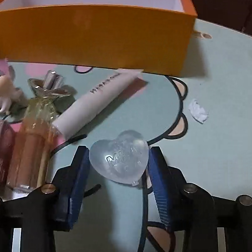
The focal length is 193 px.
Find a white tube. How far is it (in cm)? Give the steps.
Position in the image: (99, 102)
Edges: (88, 91), (104, 108)
Size in the image = √((104 - 88)² + (108 - 91)²) = 23 px
True size ≈ 1.8 cm
Distance = focal length · true size / size in the image = 193 · 1.8 / 23 = 15.1 cm
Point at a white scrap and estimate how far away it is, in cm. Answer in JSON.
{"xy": [197, 110], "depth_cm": 15.1}
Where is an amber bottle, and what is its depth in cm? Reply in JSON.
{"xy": [34, 144], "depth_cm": 11.8}
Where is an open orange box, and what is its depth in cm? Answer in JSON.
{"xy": [87, 26], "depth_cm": 14.6}
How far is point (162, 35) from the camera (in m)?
0.141
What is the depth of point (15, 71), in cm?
18.6
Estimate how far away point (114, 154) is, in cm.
12.4
